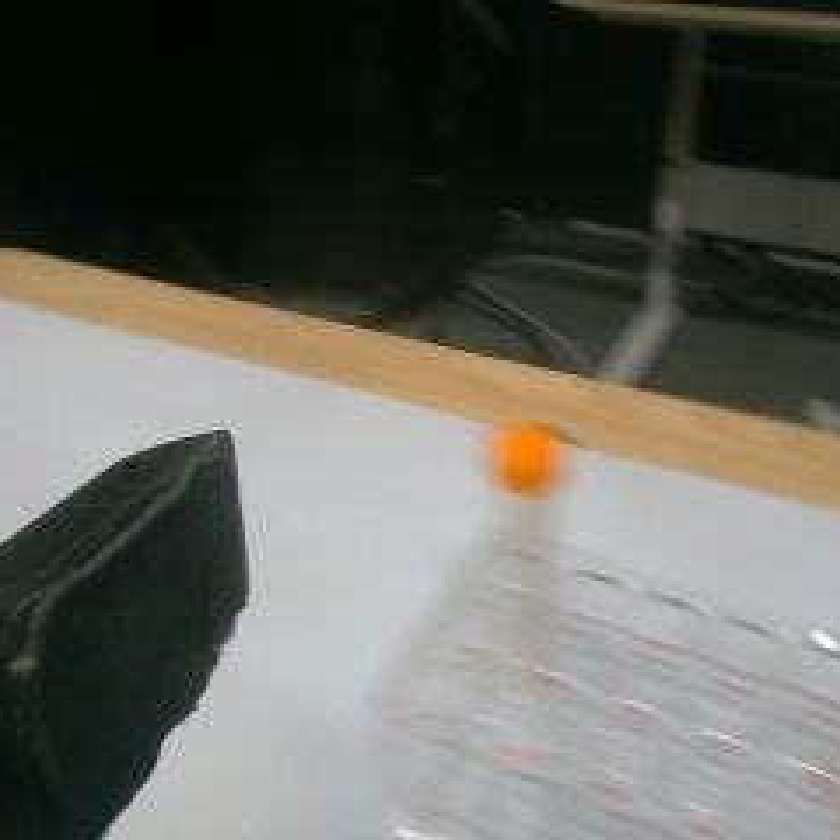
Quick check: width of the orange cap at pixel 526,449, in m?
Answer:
My estimate is 0.019 metres.
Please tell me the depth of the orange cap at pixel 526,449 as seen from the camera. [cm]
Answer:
Roughly 21.5 centimetres from the viewpoint.
